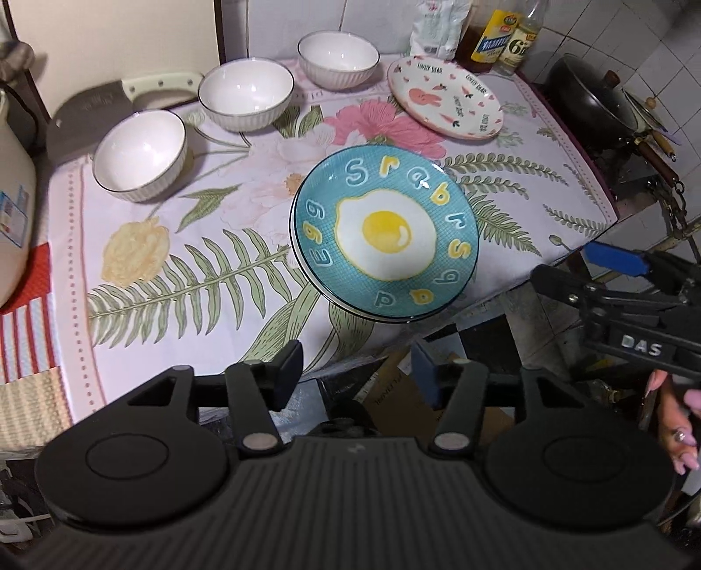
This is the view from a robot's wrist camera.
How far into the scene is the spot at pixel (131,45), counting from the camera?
0.260 metres

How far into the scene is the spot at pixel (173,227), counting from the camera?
0.323 metres

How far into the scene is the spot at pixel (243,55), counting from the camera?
0.409 metres

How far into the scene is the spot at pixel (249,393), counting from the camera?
0.081 metres

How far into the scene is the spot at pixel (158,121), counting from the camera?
0.308 metres

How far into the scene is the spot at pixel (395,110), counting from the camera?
0.447 metres

